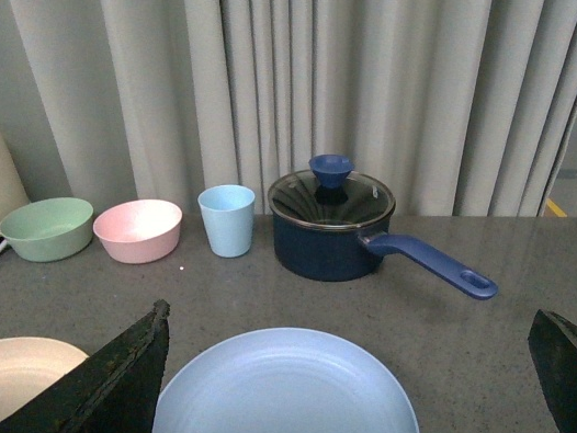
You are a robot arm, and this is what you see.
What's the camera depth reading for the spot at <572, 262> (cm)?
60.2

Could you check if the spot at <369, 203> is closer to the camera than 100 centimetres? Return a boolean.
True

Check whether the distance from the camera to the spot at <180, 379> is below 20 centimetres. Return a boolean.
False

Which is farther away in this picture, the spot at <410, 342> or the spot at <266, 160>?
spot at <266, 160>

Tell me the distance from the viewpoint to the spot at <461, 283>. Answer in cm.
41.1

